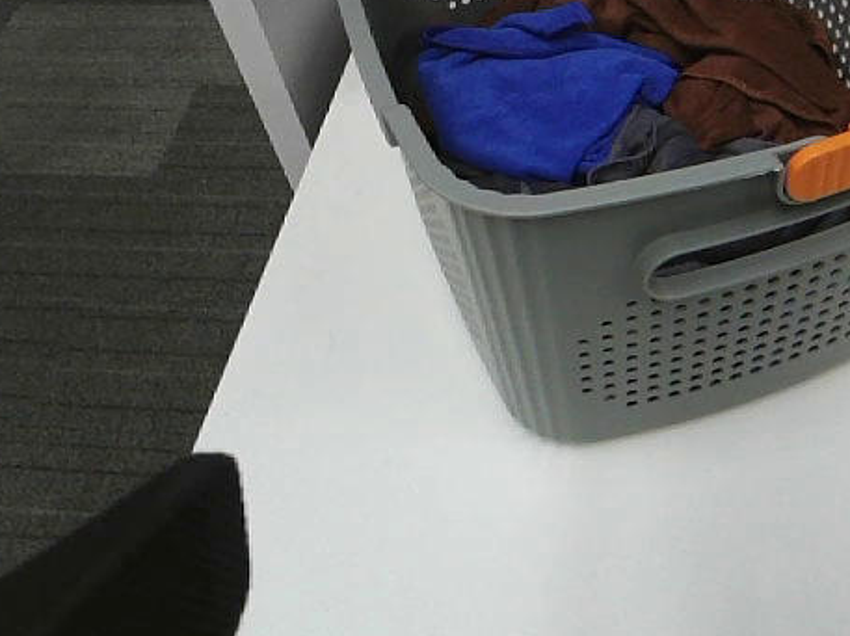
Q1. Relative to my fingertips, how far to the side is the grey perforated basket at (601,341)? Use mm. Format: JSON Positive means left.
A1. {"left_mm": -19}

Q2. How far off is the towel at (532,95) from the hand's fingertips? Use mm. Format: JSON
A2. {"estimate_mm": 411}

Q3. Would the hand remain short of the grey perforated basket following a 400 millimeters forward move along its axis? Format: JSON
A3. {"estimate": false}

